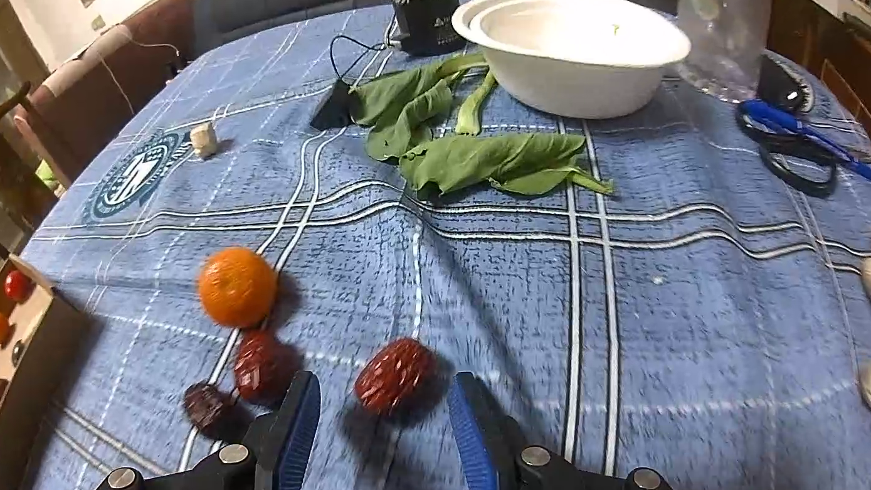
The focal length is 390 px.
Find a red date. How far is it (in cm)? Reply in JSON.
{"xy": [391, 377], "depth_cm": 11.8}
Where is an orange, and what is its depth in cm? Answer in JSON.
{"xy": [234, 280], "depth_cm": 14.8}
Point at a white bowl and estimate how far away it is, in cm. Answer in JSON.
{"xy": [559, 57], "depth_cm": 13.9}
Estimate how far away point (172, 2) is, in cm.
118.1
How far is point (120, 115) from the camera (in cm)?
117.3
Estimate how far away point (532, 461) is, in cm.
7.3
